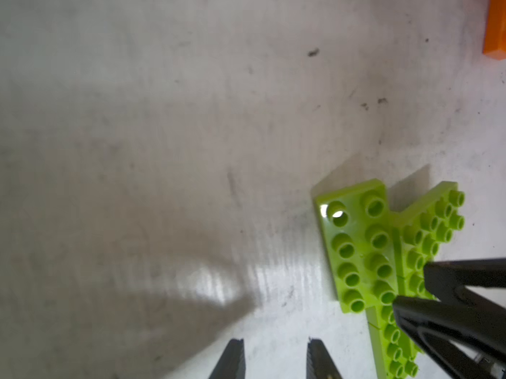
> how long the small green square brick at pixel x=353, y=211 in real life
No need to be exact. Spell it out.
Seven centimetres
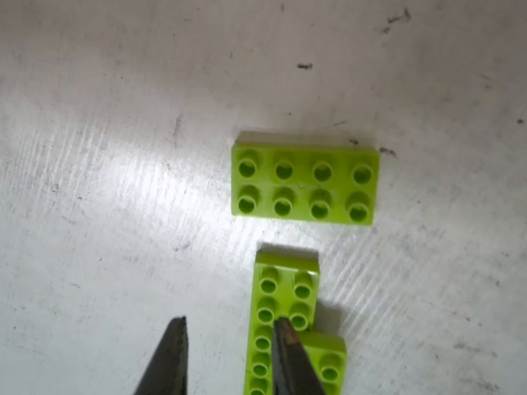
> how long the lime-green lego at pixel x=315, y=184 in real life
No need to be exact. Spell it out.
Six centimetres
